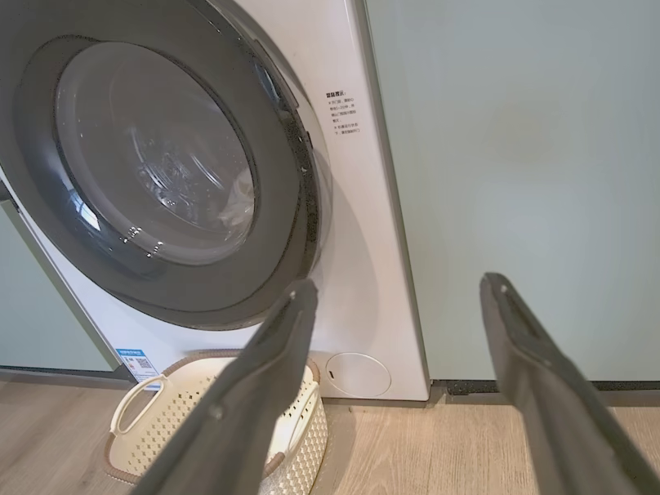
From the camera, how far is the point at (456, 186)?
Answer:
444 mm
Judging from the image, how far is the point at (381, 37) from the point at (42, 171)?
Answer:
514 mm
What's the distance to the point at (202, 341) from the camera position?
Answer:
734 mm
What's the range from the camera to the point at (403, 283)?
Answer:
535 mm
Measure the straight-line distance from the point at (176, 481) to the point at (341, 389).
Answer:
670 mm
From the camera, how far is the point at (341, 389)?
Answer:
696 mm
Distance from the point at (456, 186) to the point at (202, 341)?
Answer:
516 mm
